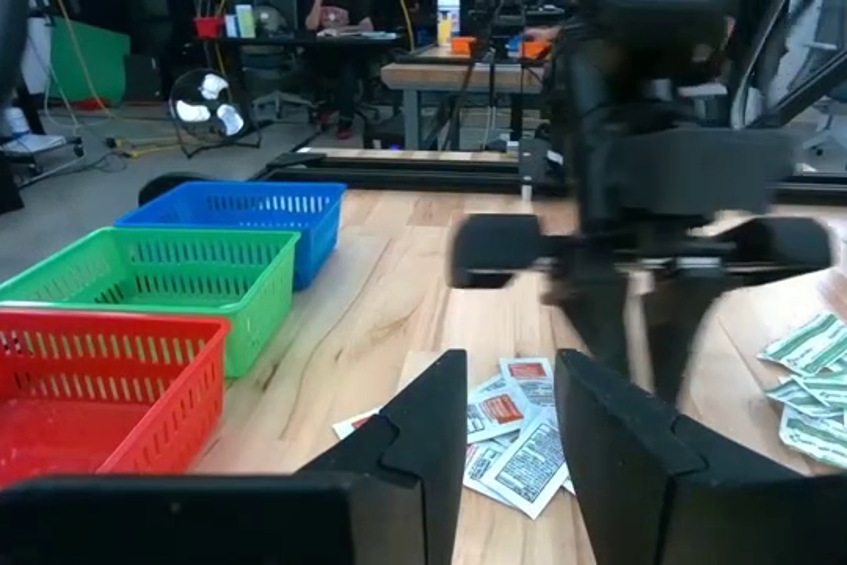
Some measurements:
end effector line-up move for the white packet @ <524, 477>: 0.7 inches right; 4.5 inches down
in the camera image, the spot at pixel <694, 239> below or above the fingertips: above
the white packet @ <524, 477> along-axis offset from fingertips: 4.0 inches
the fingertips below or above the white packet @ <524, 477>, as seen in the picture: above
